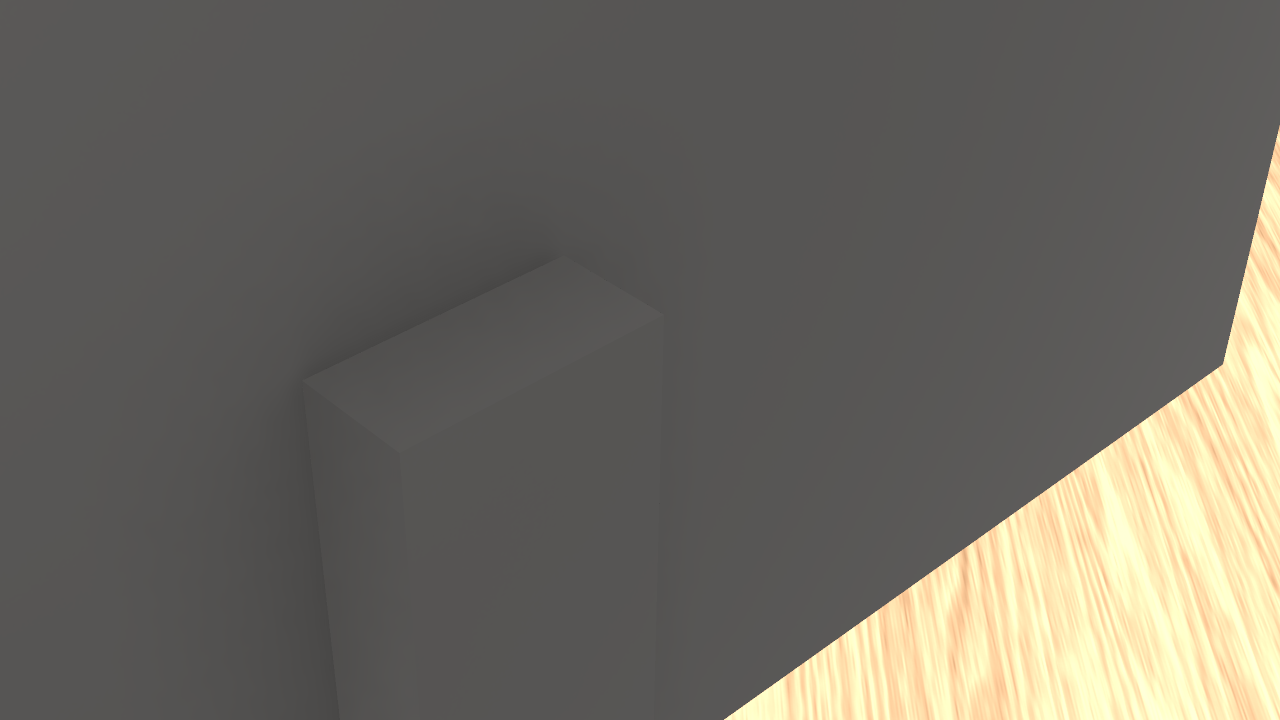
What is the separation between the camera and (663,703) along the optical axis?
419 mm

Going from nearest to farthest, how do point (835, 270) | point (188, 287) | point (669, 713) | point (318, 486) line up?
point (188, 287), point (318, 486), point (835, 270), point (669, 713)

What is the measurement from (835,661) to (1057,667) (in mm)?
76

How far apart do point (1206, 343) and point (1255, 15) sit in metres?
0.109

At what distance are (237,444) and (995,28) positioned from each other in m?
0.190

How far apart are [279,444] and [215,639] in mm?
36

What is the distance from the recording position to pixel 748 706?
624 mm

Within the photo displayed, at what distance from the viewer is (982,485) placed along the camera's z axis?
1.589 ft

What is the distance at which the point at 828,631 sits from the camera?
45.9cm

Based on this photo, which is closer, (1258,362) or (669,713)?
(669,713)

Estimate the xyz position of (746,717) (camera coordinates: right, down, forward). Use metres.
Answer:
(0.035, 0.118, 0.620)

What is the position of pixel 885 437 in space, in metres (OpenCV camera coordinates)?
(0.057, 0.018, 0.437)

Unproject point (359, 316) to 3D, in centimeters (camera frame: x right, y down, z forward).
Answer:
(-4.5, -0.7, 29.9)

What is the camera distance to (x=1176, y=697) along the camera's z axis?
630 mm

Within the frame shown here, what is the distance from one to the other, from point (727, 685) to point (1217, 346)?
208 mm

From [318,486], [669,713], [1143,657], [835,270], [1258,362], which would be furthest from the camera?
[1258,362]

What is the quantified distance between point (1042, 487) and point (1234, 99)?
0.115 meters

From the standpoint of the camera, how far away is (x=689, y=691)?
0.425 metres

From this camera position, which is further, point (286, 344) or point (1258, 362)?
point (1258, 362)

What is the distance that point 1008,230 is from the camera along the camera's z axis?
0.435 meters

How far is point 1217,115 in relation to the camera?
1.596 ft

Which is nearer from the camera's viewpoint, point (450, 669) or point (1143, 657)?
point (450, 669)

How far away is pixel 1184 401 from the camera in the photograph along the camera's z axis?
767mm
